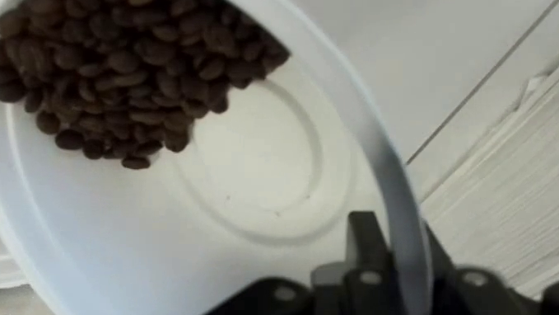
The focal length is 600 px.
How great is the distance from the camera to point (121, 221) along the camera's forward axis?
8.47 inches

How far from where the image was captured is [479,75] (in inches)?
10.55

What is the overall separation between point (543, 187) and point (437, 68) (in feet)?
0.221

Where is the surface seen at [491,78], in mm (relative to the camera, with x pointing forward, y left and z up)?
(268, -93, 34)

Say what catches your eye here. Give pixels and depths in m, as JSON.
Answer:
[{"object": "held bowl", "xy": [89, 242], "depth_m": 0.211}]

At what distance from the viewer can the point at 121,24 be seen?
0.164m

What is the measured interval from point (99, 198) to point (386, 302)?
128 millimetres

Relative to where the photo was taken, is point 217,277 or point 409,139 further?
point 409,139

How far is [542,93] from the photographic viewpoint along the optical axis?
268 millimetres

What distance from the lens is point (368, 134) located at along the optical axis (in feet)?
0.418

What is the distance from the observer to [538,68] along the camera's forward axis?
0.265 m

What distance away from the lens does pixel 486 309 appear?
11.4cm

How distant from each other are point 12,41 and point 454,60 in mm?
176

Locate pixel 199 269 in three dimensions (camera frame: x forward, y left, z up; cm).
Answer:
(21.6, 2.9, -4.0)

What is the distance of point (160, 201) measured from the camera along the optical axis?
0.716ft

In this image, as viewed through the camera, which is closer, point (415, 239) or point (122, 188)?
point (415, 239)

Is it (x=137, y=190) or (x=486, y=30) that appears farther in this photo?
(x=486, y=30)

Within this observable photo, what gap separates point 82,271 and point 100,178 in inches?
1.31
